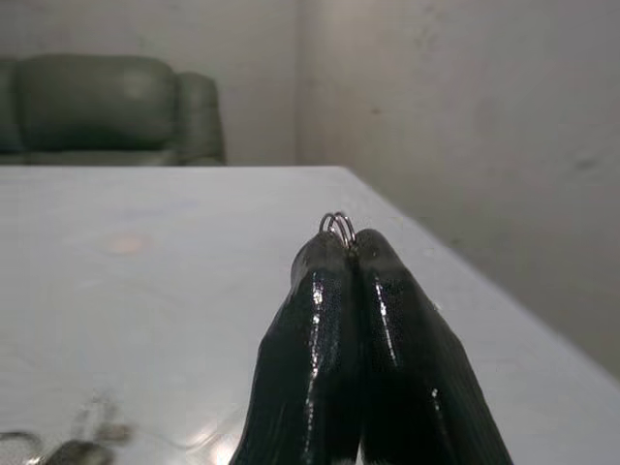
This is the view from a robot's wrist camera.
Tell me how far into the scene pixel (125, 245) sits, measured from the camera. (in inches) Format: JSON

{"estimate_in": 17.5}

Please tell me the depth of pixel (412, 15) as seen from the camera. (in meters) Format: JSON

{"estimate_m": 0.783}

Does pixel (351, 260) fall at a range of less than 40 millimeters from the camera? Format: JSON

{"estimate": false}

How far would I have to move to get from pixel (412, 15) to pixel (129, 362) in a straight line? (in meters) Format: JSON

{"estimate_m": 0.803}

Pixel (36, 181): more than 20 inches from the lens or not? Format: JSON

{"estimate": true}

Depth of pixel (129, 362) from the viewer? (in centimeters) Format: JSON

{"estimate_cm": 27.4}

